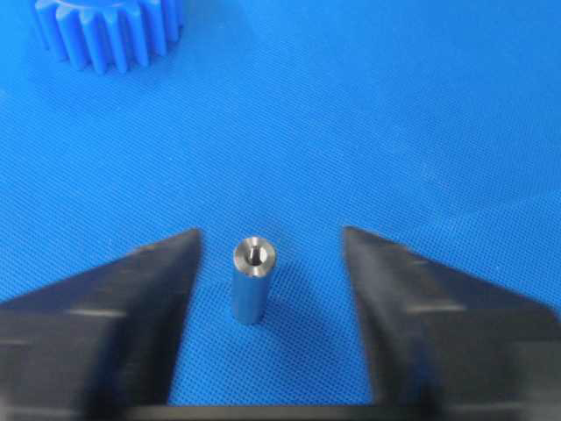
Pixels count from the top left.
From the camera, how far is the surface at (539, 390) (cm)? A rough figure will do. The depth is 8 cm.
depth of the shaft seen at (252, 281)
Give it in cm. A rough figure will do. It's 15 cm away.
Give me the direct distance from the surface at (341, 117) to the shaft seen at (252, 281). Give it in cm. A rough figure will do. Around 11 cm, point to point.
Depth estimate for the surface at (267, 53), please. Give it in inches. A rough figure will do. I'd estimate 10 in.
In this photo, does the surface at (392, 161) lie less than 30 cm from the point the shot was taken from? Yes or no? yes
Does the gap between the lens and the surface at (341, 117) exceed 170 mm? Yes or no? yes
